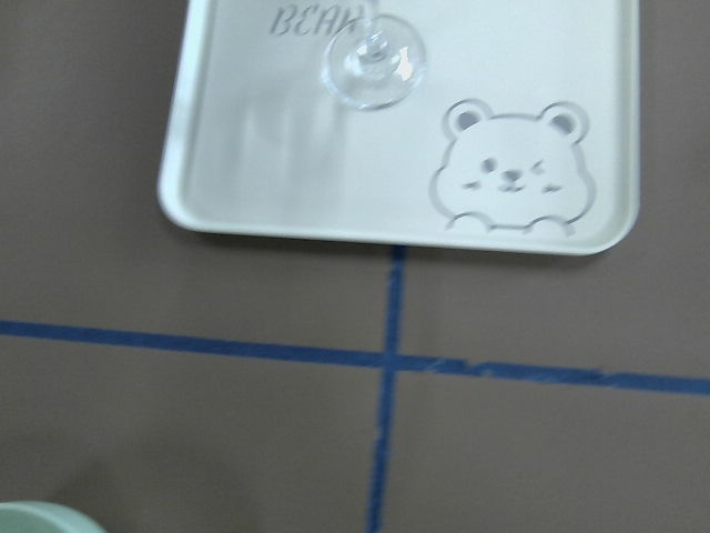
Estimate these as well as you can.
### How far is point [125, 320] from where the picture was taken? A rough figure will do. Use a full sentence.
The distance between the lens and point [125, 320] is 0.35 m.

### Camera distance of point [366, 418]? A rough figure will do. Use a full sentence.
From the viewpoint of this photo, point [366, 418] is 0.32 m away.

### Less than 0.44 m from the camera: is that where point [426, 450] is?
yes

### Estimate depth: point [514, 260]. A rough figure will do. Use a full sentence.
Relative to the camera, point [514, 260] sits at a depth of 0.33 m.

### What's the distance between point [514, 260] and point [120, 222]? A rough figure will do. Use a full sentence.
Measured point to point, point [514, 260] and point [120, 222] are 0.27 m apart.

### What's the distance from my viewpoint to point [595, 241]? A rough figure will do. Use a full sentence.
The camera sees point [595, 241] at a depth of 0.33 m.

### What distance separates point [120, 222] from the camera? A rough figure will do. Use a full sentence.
Seen from the camera, point [120, 222] lies at a depth of 0.36 m.

